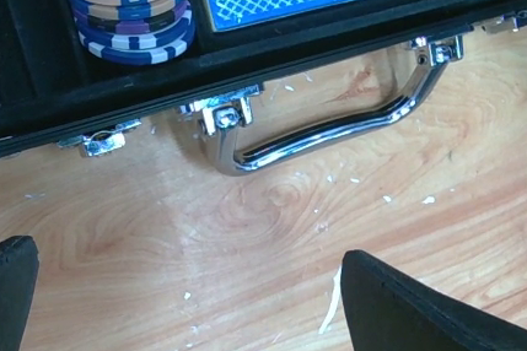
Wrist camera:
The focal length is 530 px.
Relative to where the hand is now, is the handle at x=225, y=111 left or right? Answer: With the gripper as reference, the handle at x=225, y=111 sits to the right.
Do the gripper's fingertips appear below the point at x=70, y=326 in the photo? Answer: No.
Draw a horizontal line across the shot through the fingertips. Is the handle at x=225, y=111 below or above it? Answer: In the shot, the handle at x=225, y=111 is above the fingertips.
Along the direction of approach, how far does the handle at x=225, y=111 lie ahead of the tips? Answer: In the pointing direction, the distance still to close between the jaws and the handle at x=225, y=111 is 6.0 cm.
